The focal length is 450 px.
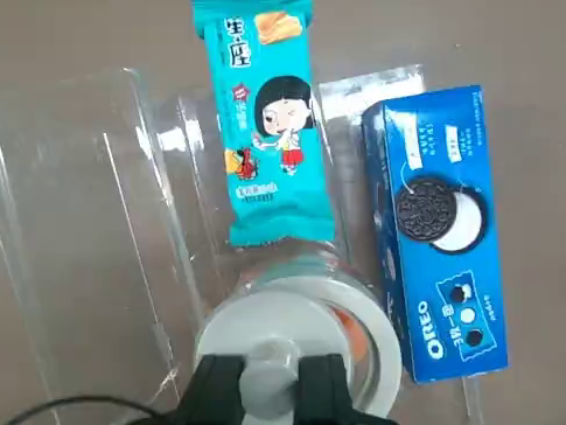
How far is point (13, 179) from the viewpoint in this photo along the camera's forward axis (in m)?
0.34

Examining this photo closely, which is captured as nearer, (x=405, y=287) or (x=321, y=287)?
(x=321, y=287)

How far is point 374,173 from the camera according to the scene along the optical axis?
302mm

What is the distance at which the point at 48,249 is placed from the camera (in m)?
0.34

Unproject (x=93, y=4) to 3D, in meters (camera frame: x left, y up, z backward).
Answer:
(0.135, 0.148, -0.334)

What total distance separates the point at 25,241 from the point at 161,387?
0.15 metres

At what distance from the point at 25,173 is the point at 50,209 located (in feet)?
0.10

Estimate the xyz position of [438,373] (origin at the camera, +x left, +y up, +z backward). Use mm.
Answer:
(-97, -100, -272)

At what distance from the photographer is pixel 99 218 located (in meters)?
0.34

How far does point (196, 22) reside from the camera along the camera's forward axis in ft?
0.73

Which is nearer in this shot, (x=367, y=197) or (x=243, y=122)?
(x=243, y=122)

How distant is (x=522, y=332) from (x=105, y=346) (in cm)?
33.7

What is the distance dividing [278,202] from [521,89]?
0.24 metres

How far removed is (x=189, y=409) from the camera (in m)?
0.11

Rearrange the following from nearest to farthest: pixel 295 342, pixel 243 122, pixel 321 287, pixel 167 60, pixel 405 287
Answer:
1. pixel 295 342
2. pixel 321 287
3. pixel 243 122
4. pixel 405 287
5. pixel 167 60

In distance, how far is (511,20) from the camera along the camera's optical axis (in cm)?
34.2

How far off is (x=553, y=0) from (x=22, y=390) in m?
0.51

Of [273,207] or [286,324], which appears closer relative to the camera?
[286,324]

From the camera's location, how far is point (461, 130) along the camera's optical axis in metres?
0.26

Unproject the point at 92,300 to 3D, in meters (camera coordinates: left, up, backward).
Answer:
(0.146, -0.068, -0.348)

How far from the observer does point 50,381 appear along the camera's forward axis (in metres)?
0.35

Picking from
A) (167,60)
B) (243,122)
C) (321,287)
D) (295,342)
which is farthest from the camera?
(167,60)

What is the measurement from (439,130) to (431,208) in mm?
46
